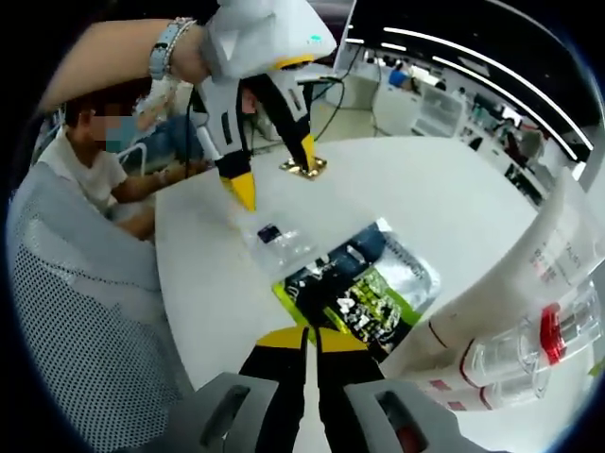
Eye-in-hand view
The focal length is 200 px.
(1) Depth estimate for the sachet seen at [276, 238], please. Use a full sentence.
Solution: From the viewpoint of this photo, the sachet seen at [276, 238] is 21.6 cm away.
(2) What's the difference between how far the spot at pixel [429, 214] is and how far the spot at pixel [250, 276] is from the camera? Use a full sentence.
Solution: Seen from the camera, the spot at pixel [429, 214] lies further off than the spot at pixel [250, 276] by about 9.7 cm.
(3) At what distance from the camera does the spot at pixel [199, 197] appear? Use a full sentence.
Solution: In this image, the depth of the spot at pixel [199, 197] is roughly 24.3 cm.
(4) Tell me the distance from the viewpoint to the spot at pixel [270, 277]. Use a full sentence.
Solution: The camera sees the spot at pixel [270, 277] at a depth of 18.6 cm.
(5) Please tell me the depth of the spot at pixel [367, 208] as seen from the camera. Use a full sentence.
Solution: The spot at pixel [367, 208] has a depth from the camera of 26.7 cm.
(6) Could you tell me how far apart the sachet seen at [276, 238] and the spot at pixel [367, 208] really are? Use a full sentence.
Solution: Between the sachet seen at [276, 238] and the spot at pixel [367, 208], the distance is 13.1 cm.
